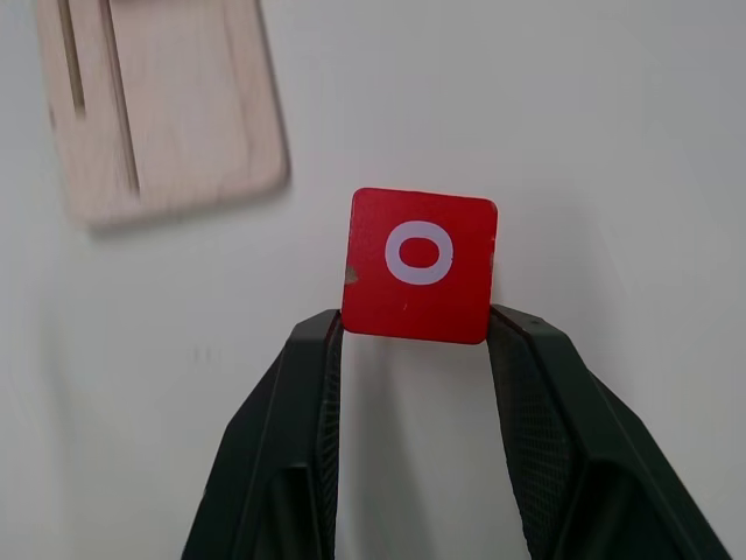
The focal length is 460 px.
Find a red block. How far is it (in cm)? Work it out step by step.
Position in the image: (421, 251)
Edge pixels: (413, 337), (427, 194)
Size in pixels = √((427 − 413)² + (337 − 194)²) = 144 px
Real size ≈ 3.0 cm
Distance from the camera = focal length × real size ÷ size in pixels = 460 × 3.0 ÷ 144 = 9.6 cm
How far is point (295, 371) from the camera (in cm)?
7.3
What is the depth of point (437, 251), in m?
0.095
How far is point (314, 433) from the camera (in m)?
0.063
